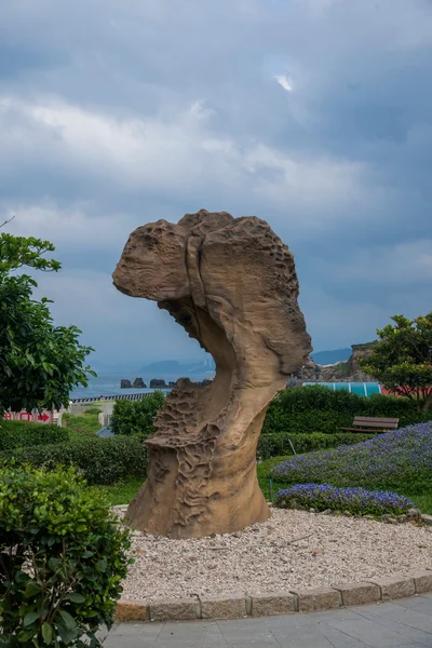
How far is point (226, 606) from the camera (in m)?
5.19
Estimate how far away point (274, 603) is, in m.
5.29
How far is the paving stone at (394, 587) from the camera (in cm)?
569.9
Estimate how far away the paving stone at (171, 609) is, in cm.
513.3
